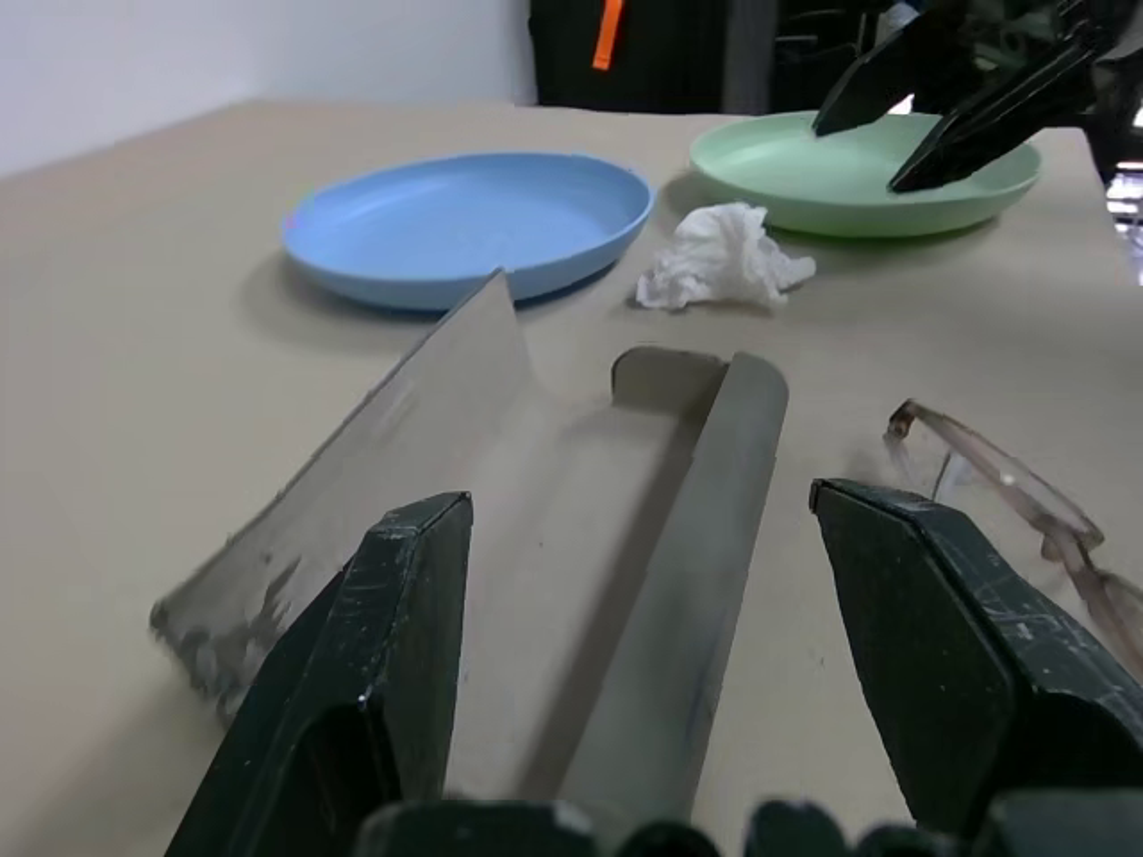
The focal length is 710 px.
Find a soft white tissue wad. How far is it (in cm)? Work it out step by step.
Position in the image: (720, 257)
Endpoints: (724, 204), (726, 300)
Size in the image = √((726 - 724)² + (300 - 204)²) = 96 px
True size ≈ 4.0 cm
Depth = focal length · true size / size in the image = 710 · 4.0 / 96 = 29.6 cm
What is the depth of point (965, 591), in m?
0.067
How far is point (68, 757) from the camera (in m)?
0.145
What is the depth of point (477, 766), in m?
0.142
